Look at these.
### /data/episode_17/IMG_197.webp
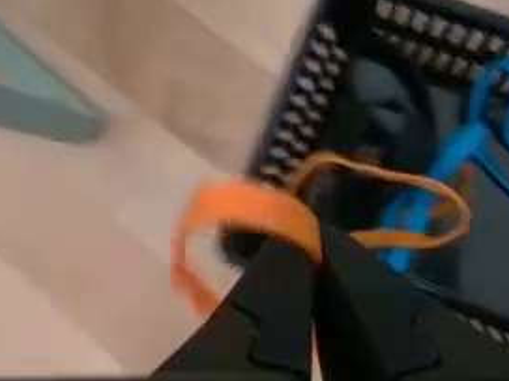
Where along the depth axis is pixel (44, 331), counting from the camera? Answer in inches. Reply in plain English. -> It's about 10.7 in away.
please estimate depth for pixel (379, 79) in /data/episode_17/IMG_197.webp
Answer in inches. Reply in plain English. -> Looks like 9.9 in.
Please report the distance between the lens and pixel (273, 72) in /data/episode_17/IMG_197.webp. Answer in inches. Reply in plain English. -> Roughly 10.4 in from the viewpoint.
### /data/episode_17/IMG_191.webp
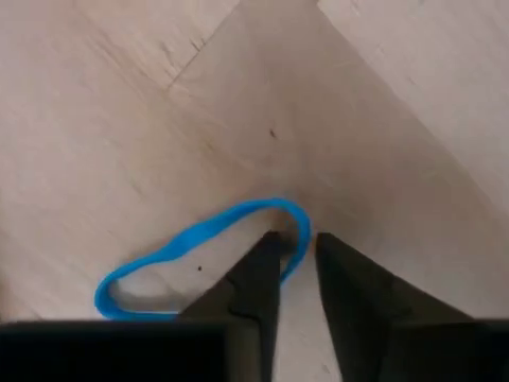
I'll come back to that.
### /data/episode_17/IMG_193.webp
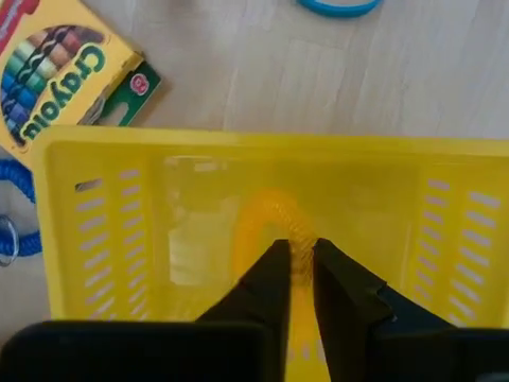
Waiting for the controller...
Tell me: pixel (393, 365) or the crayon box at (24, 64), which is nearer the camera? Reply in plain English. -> Looks like pixel (393, 365).
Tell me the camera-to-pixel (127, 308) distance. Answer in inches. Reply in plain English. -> Maybe 5.9 in.
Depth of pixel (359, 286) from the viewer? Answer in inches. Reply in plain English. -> It's about 2.9 in away.
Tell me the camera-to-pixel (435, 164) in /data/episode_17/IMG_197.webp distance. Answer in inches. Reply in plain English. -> 9.0 in from the camera.
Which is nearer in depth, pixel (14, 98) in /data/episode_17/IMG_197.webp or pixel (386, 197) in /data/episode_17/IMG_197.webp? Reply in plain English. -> Going with pixel (14, 98) in /data/episode_17/IMG_197.webp.
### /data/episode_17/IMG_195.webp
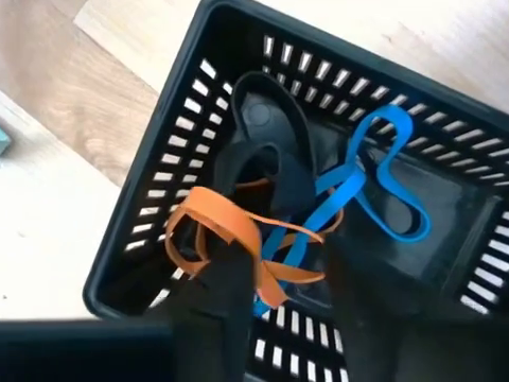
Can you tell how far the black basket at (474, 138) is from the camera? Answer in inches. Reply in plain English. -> Around 4.6 in.
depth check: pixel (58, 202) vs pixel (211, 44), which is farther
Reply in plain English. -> pixel (58, 202)
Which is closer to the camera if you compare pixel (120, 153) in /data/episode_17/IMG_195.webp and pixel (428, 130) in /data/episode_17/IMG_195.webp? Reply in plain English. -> Going with pixel (428, 130) in /data/episode_17/IMG_195.webp.
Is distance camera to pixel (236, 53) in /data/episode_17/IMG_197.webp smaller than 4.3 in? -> no
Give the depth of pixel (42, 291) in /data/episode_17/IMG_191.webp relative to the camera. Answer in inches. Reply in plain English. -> Somewhere near 4.8 in.
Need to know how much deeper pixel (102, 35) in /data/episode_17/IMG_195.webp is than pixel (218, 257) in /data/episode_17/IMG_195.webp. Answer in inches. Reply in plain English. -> Pixel (102, 35) in /data/episode_17/IMG_195.webp sits 3.0 in further back.
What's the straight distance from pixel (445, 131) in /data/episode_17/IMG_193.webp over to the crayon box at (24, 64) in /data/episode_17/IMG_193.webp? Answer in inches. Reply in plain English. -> 7.2 in or so.
